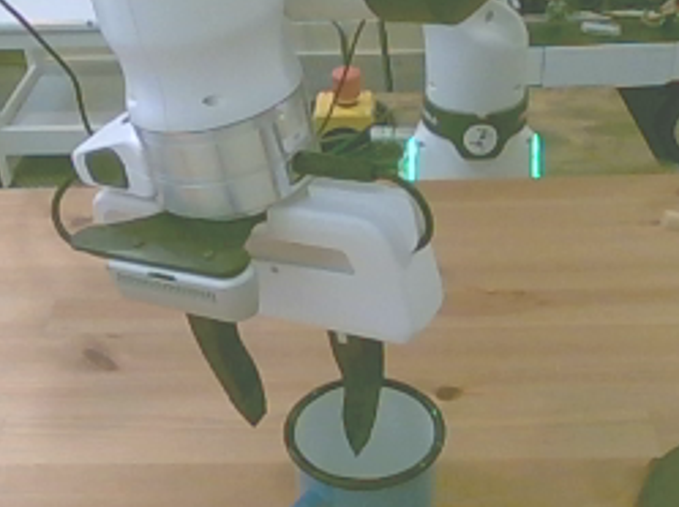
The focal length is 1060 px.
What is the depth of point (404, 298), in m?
0.51
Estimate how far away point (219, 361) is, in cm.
63.4
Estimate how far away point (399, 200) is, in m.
0.49
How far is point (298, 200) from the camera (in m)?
0.51
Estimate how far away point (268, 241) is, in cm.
54.0
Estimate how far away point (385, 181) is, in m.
0.49
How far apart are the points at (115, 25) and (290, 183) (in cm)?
11.1
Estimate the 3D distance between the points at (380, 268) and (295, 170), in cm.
6.3
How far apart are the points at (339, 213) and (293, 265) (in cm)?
5.1
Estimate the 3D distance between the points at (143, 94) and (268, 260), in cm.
11.0
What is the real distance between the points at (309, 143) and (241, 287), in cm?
9.5
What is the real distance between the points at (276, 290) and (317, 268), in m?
0.04
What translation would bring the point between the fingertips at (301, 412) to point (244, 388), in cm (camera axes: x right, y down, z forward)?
-3.6, -1.3, 1.4
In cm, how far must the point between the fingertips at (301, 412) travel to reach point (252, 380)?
4.1
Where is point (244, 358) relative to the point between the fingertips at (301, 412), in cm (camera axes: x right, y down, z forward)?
-3.5, -3.2, 0.9
